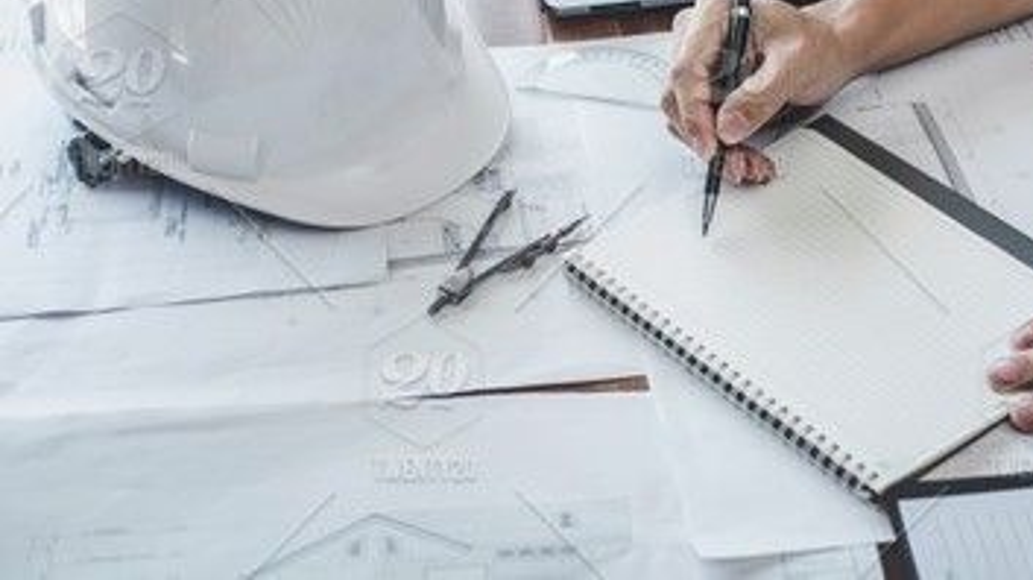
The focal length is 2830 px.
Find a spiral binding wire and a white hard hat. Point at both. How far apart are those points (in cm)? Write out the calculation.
Spiral binding wire: pixel (730, 382), depth ≈ 127.5 cm
White hard hat: pixel (261, 21), depth ≈ 132.6 cm
Offset in the image plane ≈ 27.3 cm
Depth offset = 132.6 - 127.5 = 5.1 cm
Straight-line distance = √(offset in the image plane² + depth offset²) = √(27.3² + 5.1²) = 27.8 cm
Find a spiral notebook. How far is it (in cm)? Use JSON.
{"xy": [838, 300], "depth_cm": 131.8}
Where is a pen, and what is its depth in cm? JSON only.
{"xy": [730, 83], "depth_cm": 142.6}
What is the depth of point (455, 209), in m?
1.38
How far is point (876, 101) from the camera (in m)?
1.46
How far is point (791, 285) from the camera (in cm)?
132.6
